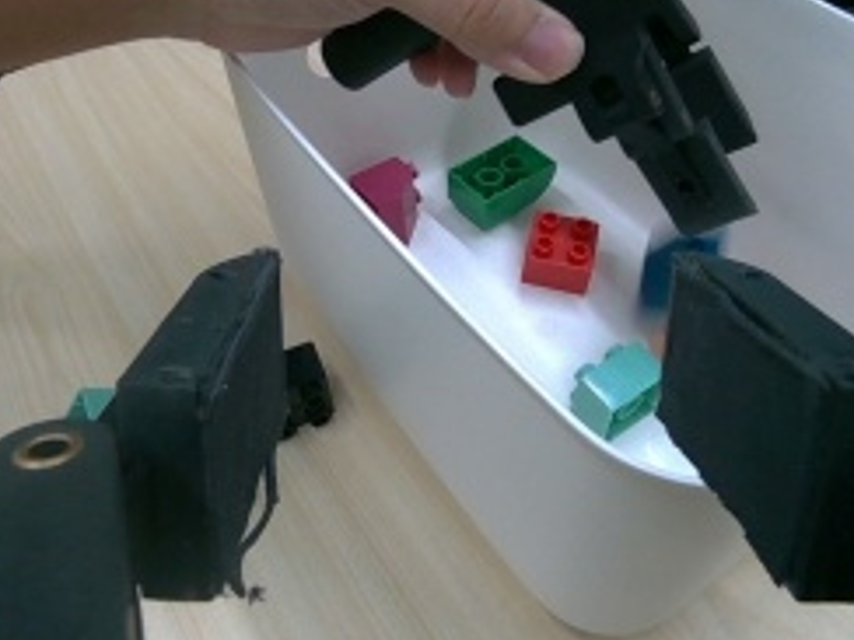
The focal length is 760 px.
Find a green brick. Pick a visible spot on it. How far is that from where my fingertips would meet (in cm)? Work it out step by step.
Where the fingertips would meet: pixel (468, 298), depth ≈ 11.2 cm
Green brick: pixel (498, 180), depth ≈ 38.8 cm
Ahead = object depth - fingertip depth = 38.8 - 11.2 = 27.6 cm
Right of the fingertips ≈ 3.7 cm
Down from the fingertips ≈ -4.4 cm
Distance = √(ahead² + right² + down²) = √(27.6² + 3.7² + (-4.4)²) = 28.2 cm
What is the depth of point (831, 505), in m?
0.071
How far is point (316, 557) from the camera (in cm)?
29.2
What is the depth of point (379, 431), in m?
0.326
